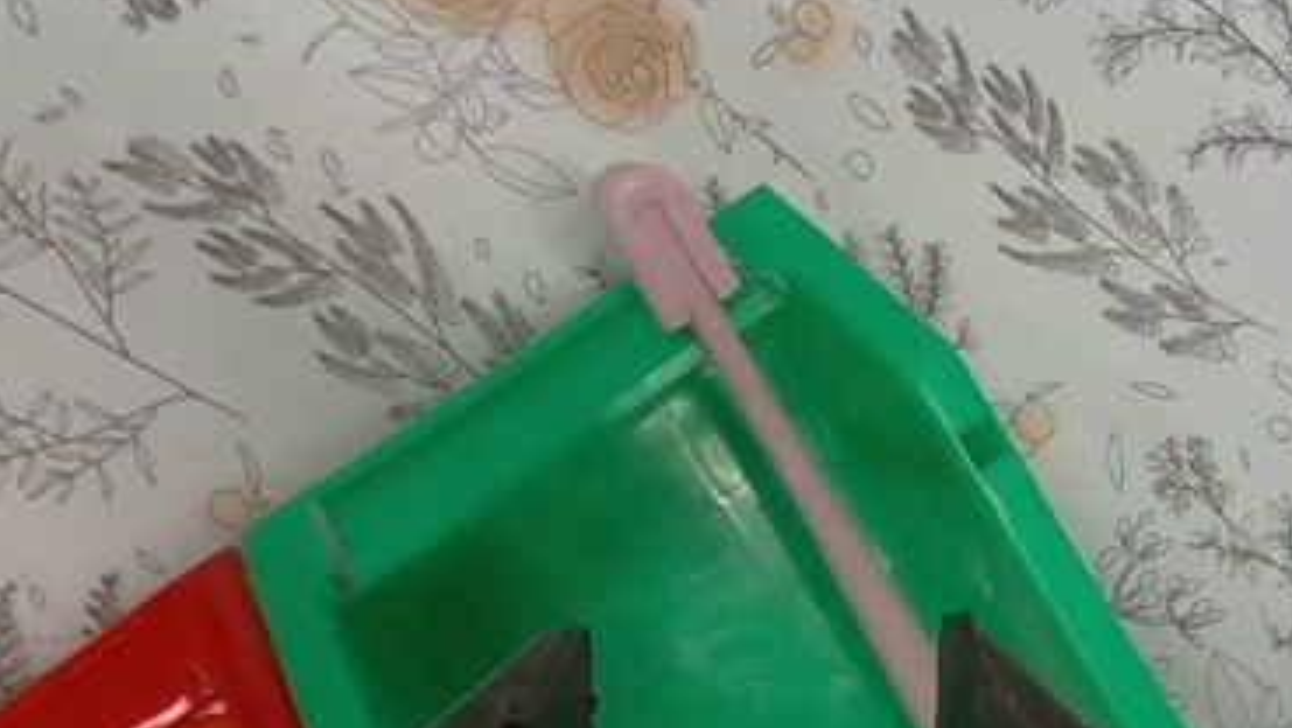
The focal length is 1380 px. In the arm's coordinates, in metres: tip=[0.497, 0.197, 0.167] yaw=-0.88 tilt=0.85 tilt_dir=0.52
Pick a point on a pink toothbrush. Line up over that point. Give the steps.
Pink toothbrush: at (660, 232)
Where the gripper would land: (643, 542)
Error right in the image ~ -0.002 m
Error up in the image ~ 0.057 m
Image right, in the arm's axes = (cos(yaw), sin(yaw)) = (cos(-0.88), sin(-0.88)) = (0.637, -0.771)
Image up, in the arm's axes = (-sin(yaw), cos(yaw)) = (0.771, 0.637)
Move = error right * image right + error up * image up = -0.002 * (0.637, -0.771) + 0.057 * (0.771, 0.637) = (0.043, 0.038) m
New position = tip + move = (0.497, 0.197) + (0.043, 0.038) = (0.540, 0.235) m
Length of the move = sqrt(0.043**2 + 0.038**2) = 0.057 m
Lined up to begin with (within 0.02 m)? 0.057 >= 0.02, so no
